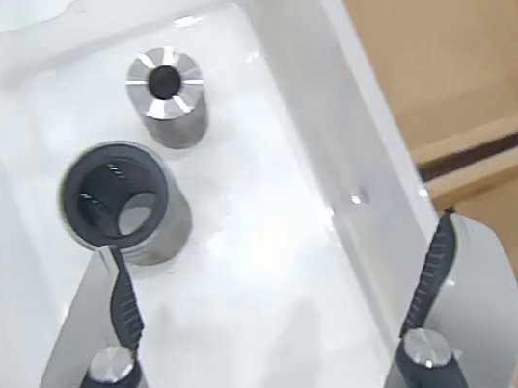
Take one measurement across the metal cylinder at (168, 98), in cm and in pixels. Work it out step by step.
True size ≈ 3.6 cm
Edges: (138, 114), (202, 81)
Size in the image = √((202 - 138)² + (114 - 81)²) = 72 px
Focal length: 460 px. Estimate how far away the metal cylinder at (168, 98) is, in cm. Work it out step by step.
Distance from the camera = focal length · true size / size in the image = 460 · 3.6 / 72 = 23.0 cm
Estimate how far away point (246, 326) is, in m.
0.27
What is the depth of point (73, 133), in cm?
27.2
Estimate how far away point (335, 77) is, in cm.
20.8
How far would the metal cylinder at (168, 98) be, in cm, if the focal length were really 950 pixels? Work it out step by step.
Distance from the camera = focal length · true size / size in the image = 950 · 3.6 / 72 = 47.5 cm
